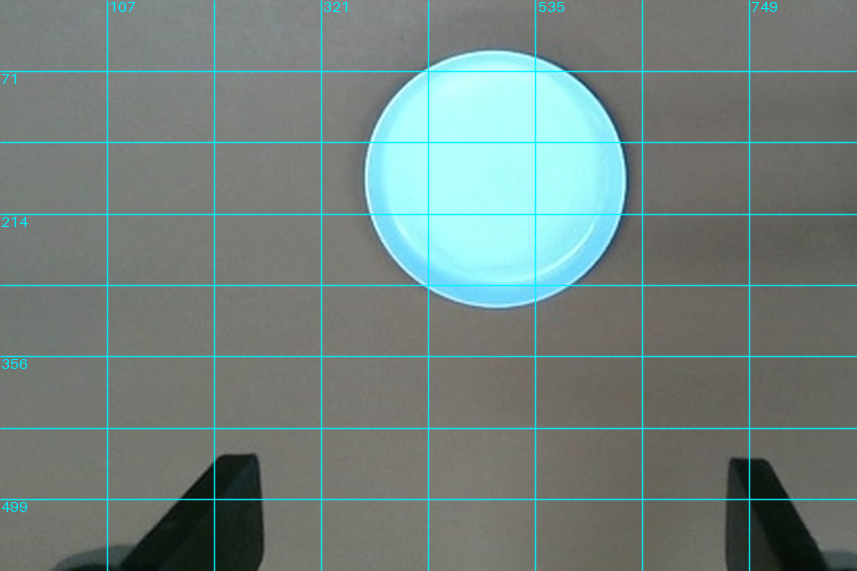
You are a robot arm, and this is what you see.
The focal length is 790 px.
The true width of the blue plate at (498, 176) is 7.4 in.
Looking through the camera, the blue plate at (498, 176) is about 22.8 in away.
